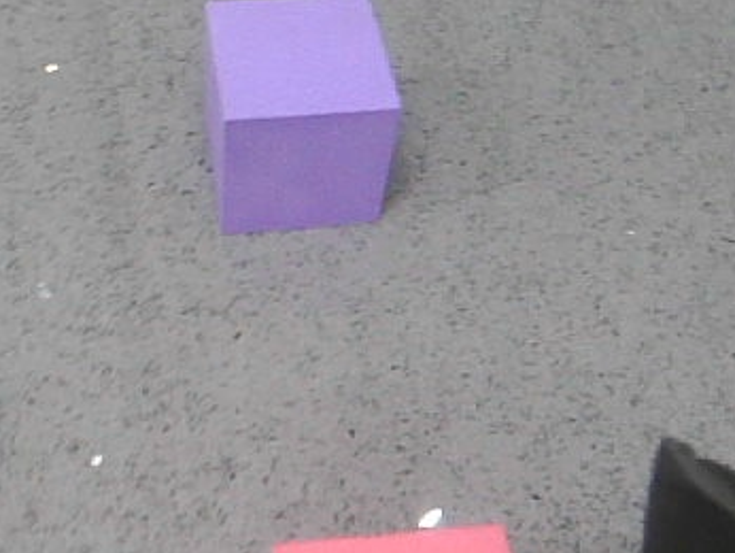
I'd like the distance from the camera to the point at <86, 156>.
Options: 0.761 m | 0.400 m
0.400 m
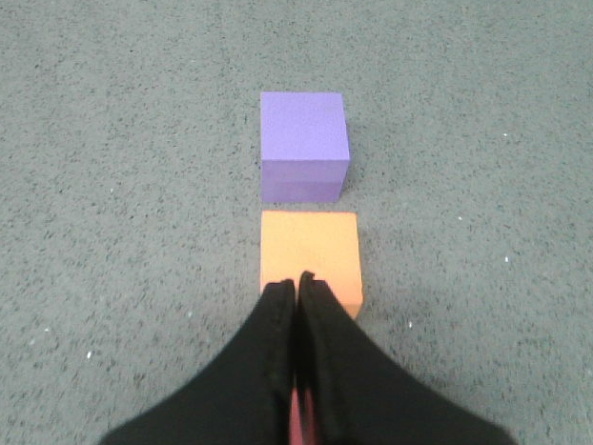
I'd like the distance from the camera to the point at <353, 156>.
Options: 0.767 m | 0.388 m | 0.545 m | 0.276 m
0.388 m
